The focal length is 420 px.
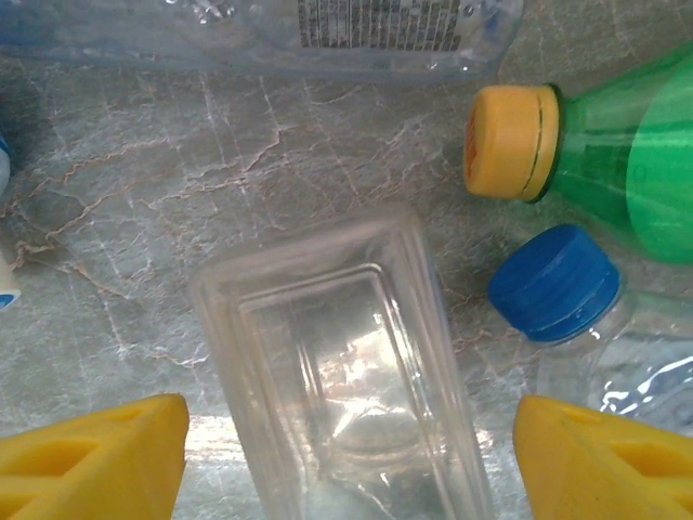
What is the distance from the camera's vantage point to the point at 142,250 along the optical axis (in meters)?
0.155

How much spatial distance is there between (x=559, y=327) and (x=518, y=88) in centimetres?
6.3

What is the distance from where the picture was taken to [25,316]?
0.519 feet

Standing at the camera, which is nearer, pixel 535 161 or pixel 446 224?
pixel 535 161

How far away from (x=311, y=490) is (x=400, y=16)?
15.7 centimetres

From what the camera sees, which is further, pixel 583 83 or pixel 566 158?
pixel 583 83

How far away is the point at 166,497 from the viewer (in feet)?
0.273

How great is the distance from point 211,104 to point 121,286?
0.075 m

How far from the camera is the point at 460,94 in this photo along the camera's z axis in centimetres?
14.8

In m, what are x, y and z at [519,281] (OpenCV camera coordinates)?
(0.045, 0.007, 0.114)

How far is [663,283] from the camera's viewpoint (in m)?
0.148

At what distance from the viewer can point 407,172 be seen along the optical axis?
150mm

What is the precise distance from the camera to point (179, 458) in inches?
3.52

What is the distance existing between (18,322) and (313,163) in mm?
127

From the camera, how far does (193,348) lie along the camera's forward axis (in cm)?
15.6

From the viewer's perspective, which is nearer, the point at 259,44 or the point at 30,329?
the point at 259,44

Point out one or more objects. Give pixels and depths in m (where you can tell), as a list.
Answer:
- green bottle (633, 161): 0.101 m
- blue-capped clear bottle (554, 284)
- clear square-sided bottle (347, 369)

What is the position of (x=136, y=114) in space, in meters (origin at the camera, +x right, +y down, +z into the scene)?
(-0.078, -0.052, 0.153)
